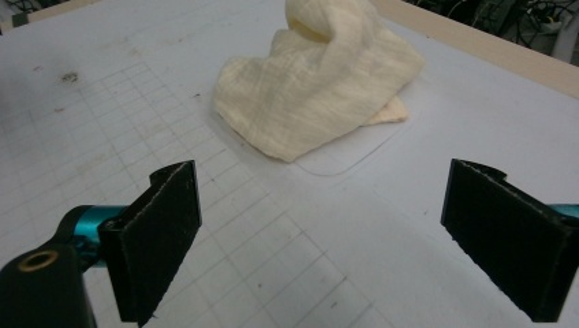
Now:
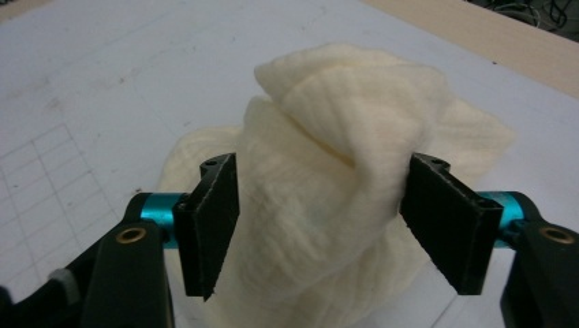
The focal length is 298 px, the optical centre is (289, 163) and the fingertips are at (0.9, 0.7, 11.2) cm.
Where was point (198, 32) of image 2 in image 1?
[232, 15]
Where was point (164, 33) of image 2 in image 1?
[208, 15]
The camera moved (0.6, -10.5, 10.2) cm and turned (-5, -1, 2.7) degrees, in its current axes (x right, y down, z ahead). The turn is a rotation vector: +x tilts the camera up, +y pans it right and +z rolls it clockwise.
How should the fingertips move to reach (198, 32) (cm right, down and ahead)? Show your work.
Same point in image 1: (232, 15)
Lens distortion: small
Corrected for the turn = (232, 15) rotated by (5, 1, -2.7) degrees = (227, -15)
Disparity in y = -15 - 32 = -47 px
Pixels from centre = -15 - 163 = -178 px
Depth = (focal length * move down - pixels from centre * move ahead) / disparity = (298 * (-10.5) - (-178) * 10.2) / (-47) = (-3129 - (-1815.6)) / (-47) = -1313.4 / (-47) = 27.9 cm
Right of the camera = (x - centre x) * depth / focal length = (198 - 289) * 27.9 / 298 = -8.5 cm
Down from the camera = (y - centre y) * depth / focal length = (32 - 163) * 27.9 / 298 = -12.3 cm
Offset = (right, down, depth) - fingertips = (-8.5, -12.3, 27.9) - (0.9, 0.7, 11.2) = (-9.4, -13.0, 16.7) cm
Between the fingers? no
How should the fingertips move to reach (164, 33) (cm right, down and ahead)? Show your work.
Same point in image 1: (208, 15)
Lens distortion: small
Corrected for the turn = (208, 15) rotated by (5, 1, -2.7) degrees = (202, -14)
Disparity in y = -14 - 33 = -47 px
Pixels from centre = -14 - 163 = -177 px
Depth = (focal length * move down - pixels from centre * move ahead) / disparity = (298 * (-10.5) - (-177) * 10.2) / (-47) = (-3129 - (-1805.4)) / (-47) = -1323.6 / (-47) = 28.2 cm
Right of the camera: about -11.9 cm
Down from the camera: about -12.4 cm
Offset = (right, down, depth) - fingertips = (-11.9, -12.4, 28.2) - (0.9, 0.7, 11.2) = (-12.8, -13.1, 17.0) cm
Between the fingers? no
